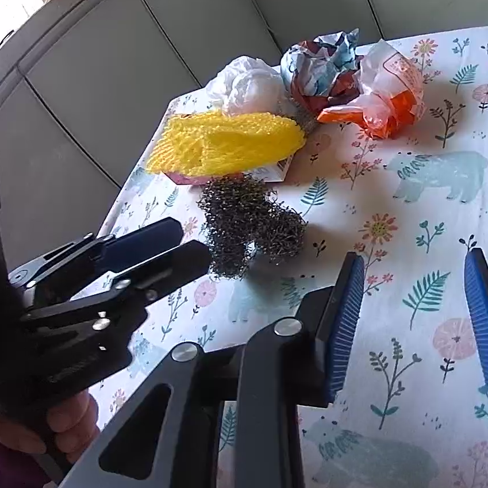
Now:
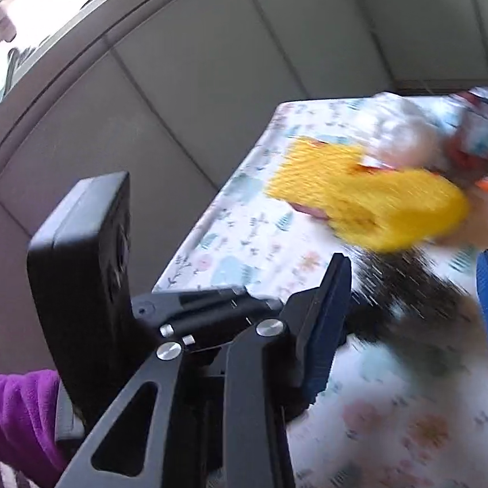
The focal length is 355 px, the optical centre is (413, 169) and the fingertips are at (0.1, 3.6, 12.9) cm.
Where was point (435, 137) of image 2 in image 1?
[280, 87]
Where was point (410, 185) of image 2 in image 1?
[243, 121]
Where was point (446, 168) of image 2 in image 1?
[293, 113]
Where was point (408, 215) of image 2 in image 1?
[228, 140]
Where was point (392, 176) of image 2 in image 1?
[226, 116]
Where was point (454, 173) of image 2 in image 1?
[301, 117]
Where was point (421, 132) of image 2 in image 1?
[264, 82]
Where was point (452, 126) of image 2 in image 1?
[292, 72]
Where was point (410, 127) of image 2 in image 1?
[252, 79]
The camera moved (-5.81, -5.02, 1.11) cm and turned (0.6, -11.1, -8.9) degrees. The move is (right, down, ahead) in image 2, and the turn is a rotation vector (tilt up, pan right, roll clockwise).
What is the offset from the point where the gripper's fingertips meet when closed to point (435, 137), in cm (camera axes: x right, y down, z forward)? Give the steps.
In image 1: (280, 87)
Lens distortion: too large to triangulate
Estimated depth ≈ 25.5 cm
Right of the camera = (x − centre x) × depth ÷ focal length = (435 − 413) × 25.5 ÷ 355 = 1.6 cm
Down from the camera = (y − centre y) × depth ÷ focal length = (137 − 169) × 25.5 ÷ 355 = -2.3 cm
From the fingertips = (right, down, depth) − fingertips = (1.6, -2.3, 25.5) − (0.1, 3.6, 12.9) = (1.5, -5.9, 12.6) cm
Between the fingers? no
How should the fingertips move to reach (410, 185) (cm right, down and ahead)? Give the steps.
In image 1: (243, 121)
Lens distortion: too large to triangulate
Estimated depth ≈ 20.3 cm
Right of the camera = (x − centre x) × depth ÷ focal length = (410 − 413) × 20.3 ÷ 355 = -0.2 cm
Down from the camera = (y − centre y) × depth ÷ focal length = (185 − 169) × 20.3 ÷ 355 = 0.9 cm
From the fingertips = (right, down, depth) − fingertips = (-0.2, 0.9, 20.3) − (0.1, 3.6, 12.9) = (-0.3, -2.7, 7.4) cm
Between the fingers? no
